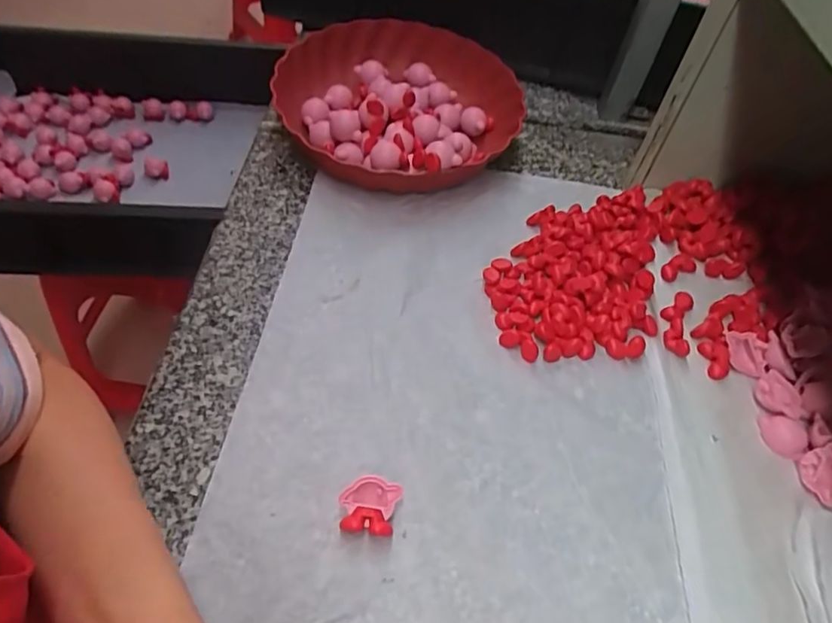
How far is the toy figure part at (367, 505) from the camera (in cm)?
36.0
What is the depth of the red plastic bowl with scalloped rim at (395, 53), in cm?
59.4
